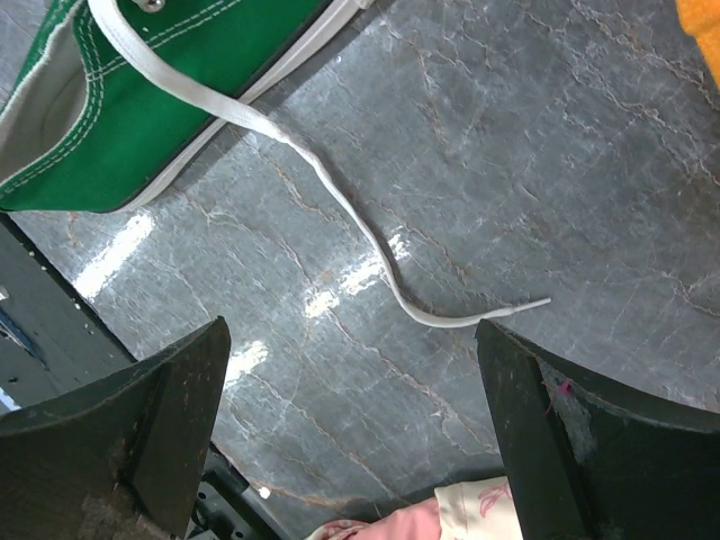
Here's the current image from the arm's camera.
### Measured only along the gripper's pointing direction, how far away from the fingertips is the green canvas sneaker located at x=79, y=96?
91 mm

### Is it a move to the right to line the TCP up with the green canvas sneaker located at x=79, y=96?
no

